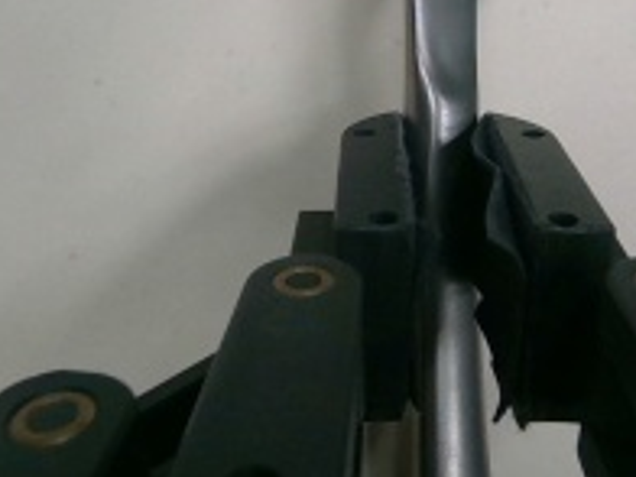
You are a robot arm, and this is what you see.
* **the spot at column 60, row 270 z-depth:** 10.3 cm.
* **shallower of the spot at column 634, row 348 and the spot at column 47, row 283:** The spot at column 634, row 348.
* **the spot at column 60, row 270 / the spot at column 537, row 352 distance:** 6.6 cm.
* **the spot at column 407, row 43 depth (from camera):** 10.9 cm.
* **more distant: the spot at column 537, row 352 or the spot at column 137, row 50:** The spot at column 137, row 50.
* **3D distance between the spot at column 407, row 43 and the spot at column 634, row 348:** 6.3 cm.
